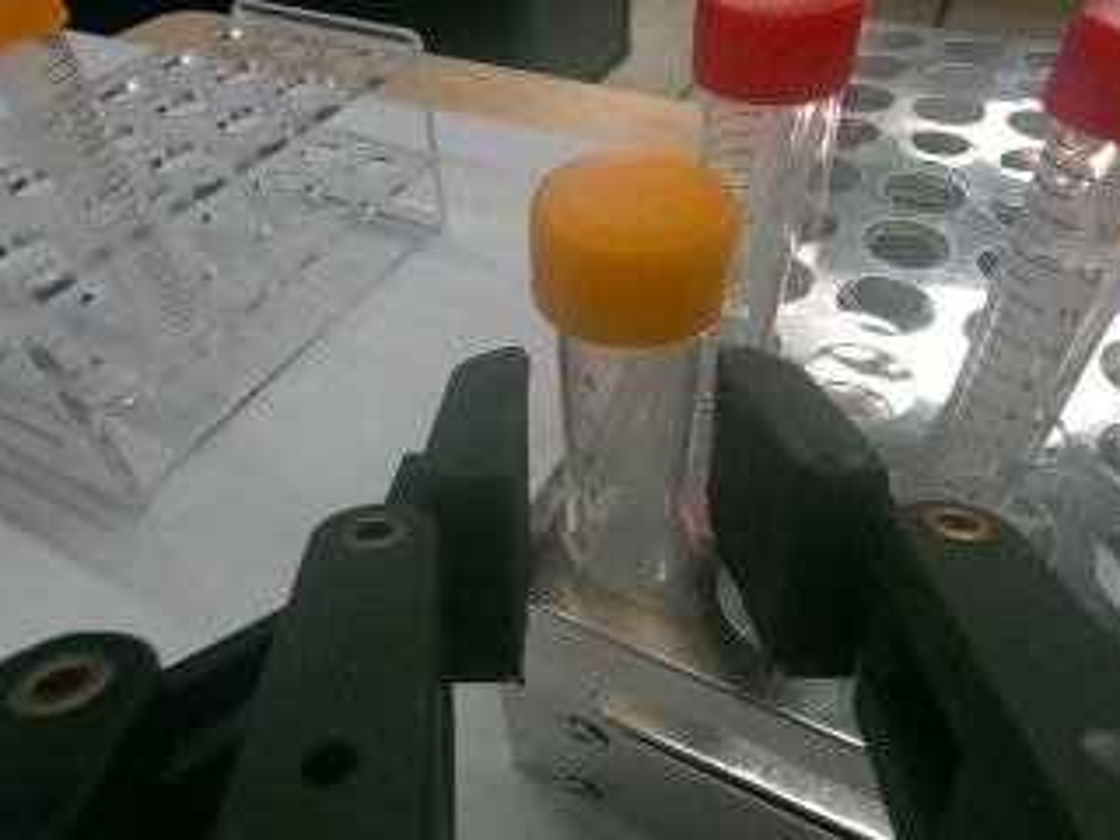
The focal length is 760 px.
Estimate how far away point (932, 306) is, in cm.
14.8
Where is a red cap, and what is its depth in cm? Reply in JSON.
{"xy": [775, 43], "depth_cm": 9.1}
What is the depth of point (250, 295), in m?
0.22
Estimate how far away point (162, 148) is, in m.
0.21
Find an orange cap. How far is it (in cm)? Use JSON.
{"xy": [631, 208], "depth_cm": 7.3}
